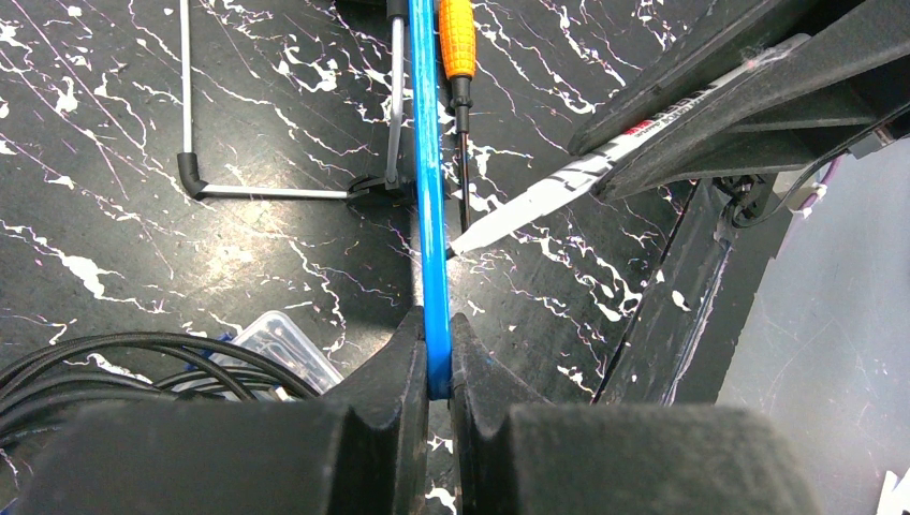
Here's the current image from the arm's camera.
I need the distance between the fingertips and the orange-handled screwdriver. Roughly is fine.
261 mm
